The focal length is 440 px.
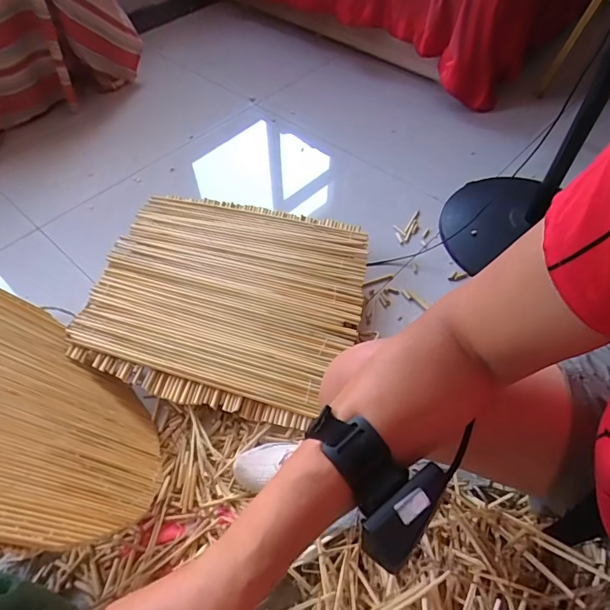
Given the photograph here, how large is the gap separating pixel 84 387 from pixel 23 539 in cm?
35.7

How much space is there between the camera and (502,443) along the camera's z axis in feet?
1.370

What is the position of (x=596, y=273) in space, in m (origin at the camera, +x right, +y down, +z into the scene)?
(0.156, -0.017, 0.237)

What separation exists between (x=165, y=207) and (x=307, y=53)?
2.480 feet

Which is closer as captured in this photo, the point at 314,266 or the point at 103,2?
the point at 314,266

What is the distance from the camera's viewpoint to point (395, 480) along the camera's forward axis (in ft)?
0.960

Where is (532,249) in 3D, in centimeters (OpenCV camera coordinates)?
(14.2, -3.4, 27.5)

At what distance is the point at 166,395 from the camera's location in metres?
0.828

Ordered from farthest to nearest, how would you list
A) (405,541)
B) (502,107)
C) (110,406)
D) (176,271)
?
(502,107), (176,271), (110,406), (405,541)

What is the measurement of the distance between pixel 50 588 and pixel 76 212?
3.025ft

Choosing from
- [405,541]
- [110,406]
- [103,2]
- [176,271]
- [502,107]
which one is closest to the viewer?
[405,541]

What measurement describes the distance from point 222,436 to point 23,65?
1.313m

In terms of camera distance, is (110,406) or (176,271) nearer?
(110,406)

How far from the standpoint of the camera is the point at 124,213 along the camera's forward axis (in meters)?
1.323

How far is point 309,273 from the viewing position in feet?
3.241

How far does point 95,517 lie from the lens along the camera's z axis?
532mm

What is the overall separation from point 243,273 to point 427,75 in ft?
3.802

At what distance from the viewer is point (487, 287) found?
302 mm

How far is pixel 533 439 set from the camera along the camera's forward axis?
1.365 feet

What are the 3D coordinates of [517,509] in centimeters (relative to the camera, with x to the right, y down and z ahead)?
(28.0, 26.9, 58.2)

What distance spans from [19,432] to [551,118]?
1972 millimetres

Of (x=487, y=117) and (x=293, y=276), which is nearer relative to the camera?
(x=293, y=276)

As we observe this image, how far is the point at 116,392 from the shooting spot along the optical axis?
843 mm
